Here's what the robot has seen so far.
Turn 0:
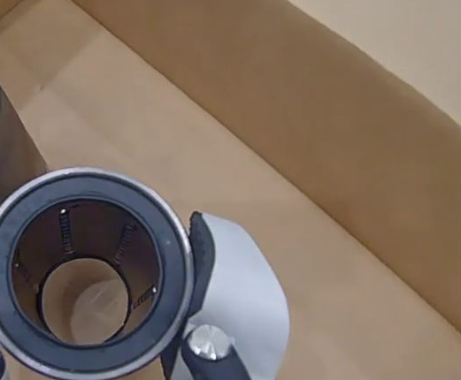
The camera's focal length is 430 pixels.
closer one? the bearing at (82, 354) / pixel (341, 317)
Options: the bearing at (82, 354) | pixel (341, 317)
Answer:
the bearing at (82, 354)
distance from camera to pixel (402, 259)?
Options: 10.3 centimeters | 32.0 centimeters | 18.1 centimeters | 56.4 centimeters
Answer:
18.1 centimeters
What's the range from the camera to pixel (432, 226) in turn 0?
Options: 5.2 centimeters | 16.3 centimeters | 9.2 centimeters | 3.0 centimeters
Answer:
16.3 centimeters
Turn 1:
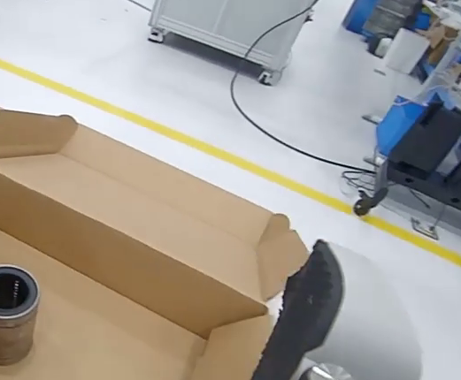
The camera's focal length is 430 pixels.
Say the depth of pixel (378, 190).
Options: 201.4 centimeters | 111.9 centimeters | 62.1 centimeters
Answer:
201.4 centimeters
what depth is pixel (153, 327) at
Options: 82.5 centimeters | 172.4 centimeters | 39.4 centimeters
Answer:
39.4 centimeters
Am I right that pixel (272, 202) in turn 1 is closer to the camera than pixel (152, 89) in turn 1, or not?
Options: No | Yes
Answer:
Yes
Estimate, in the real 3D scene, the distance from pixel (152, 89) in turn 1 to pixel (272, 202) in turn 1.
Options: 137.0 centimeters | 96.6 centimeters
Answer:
96.6 centimeters
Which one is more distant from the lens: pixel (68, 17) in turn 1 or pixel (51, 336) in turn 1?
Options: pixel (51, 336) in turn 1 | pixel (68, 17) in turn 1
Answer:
pixel (68, 17) in turn 1
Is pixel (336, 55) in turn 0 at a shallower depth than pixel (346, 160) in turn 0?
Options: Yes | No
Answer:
Yes
